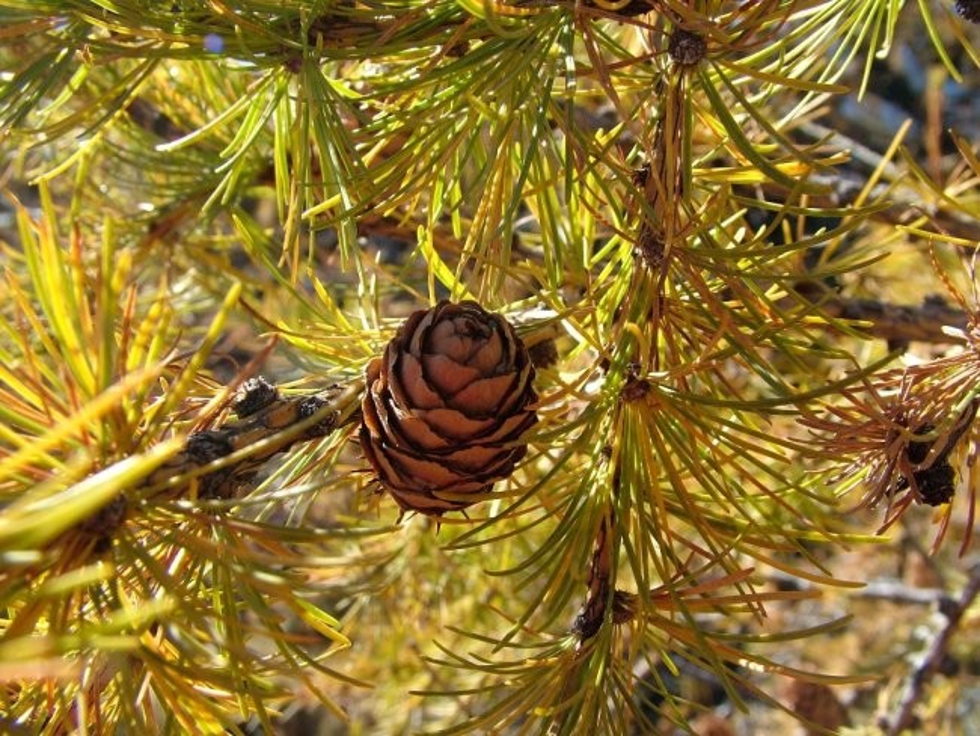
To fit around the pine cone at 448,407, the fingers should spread 0.023 m.
